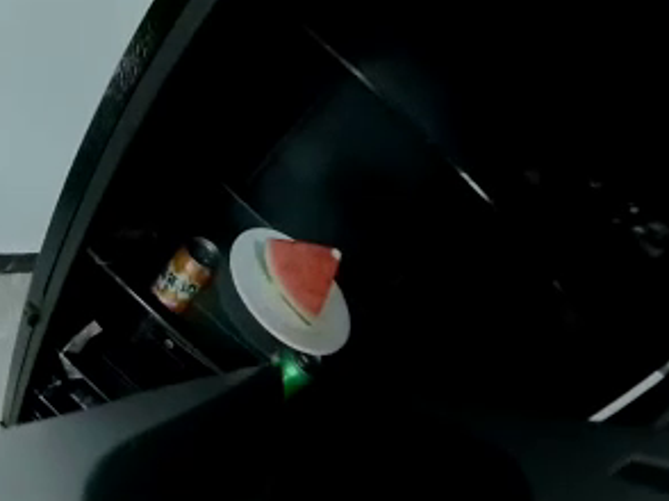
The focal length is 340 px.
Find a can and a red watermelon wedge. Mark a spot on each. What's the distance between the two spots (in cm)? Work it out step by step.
Can: pixel (194, 260), depth ~ 45.5 cm
Red watermelon wedge: pixel (306, 269), depth ~ 32.9 cm
Offset in the image plane ~ 15.2 cm
Depth offset = 45.5 - 32.9 = 12.6 cm
Straight-line distance = sqrt(offset in the image plane**2 + depth offset**2) = sqrt(15.2**2 + 12.6**2) = 19.7 cm
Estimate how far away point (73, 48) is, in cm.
48.6
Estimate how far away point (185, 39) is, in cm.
17.1
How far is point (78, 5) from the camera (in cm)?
43.8
